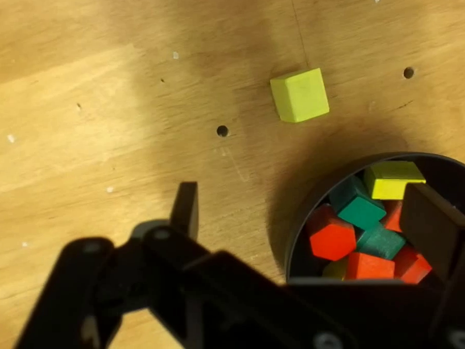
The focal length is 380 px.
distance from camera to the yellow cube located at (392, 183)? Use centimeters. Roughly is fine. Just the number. 28
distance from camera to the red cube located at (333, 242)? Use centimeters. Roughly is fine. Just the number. 29
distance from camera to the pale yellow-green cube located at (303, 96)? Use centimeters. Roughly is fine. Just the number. 28
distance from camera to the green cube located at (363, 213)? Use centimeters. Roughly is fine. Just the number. 29
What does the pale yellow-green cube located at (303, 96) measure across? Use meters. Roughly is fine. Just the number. 0.04
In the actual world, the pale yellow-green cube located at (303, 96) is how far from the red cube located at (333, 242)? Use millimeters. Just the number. 115
